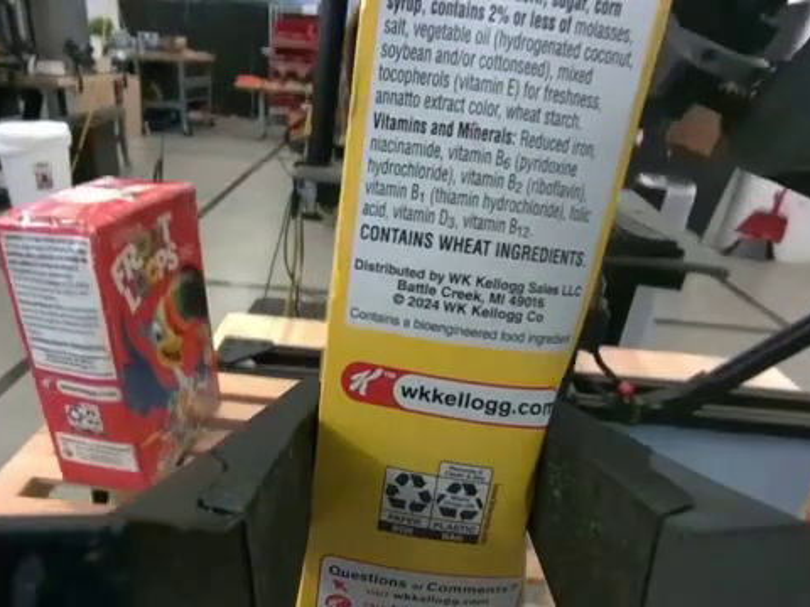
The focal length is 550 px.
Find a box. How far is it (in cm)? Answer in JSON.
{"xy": [98, 245], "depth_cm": 18.8}
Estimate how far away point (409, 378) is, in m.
0.084
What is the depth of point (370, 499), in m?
0.090
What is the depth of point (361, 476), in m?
0.089
